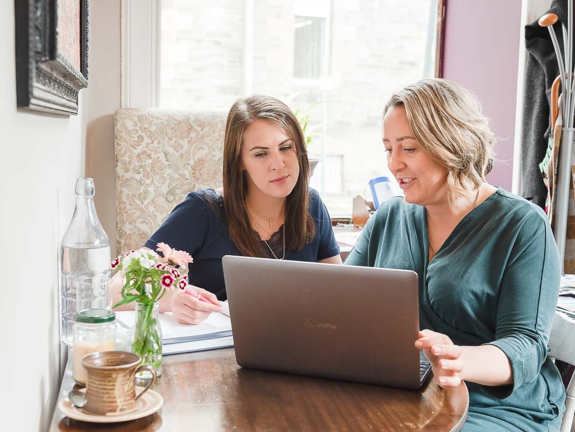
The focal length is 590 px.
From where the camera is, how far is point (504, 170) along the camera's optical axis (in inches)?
118

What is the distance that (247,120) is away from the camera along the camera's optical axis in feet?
5.71

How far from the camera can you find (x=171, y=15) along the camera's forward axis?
3.03 m

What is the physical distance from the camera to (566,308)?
187cm

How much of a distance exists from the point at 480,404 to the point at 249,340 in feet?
1.79

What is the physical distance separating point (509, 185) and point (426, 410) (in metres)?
2.27

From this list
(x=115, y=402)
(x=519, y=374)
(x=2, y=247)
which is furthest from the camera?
(x=519, y=374)

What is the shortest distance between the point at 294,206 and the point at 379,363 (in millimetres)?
876

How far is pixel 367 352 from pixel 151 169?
1.79 meters

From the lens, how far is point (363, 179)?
3.70 m

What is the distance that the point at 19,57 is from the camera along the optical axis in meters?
0.70

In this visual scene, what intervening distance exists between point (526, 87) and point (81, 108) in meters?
1.91

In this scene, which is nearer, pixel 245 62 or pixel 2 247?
pixel 2 247

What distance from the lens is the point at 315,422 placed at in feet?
2.85

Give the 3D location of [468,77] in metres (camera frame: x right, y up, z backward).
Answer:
(0.99, 0.76, -3.21)

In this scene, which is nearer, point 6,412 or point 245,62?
point 6,412

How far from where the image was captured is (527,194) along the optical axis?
258cm

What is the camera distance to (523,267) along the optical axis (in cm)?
126

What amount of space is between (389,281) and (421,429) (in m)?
0.22

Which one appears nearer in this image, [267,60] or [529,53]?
[529,53]

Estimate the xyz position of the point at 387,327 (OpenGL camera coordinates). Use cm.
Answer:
(16, -18, -95)

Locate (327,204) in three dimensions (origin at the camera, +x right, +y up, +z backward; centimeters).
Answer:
(25, 7, -371)

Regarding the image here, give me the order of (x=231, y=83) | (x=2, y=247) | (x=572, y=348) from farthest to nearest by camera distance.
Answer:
(x=231, y=83), (x=572, y=348), (x=2, y=247)
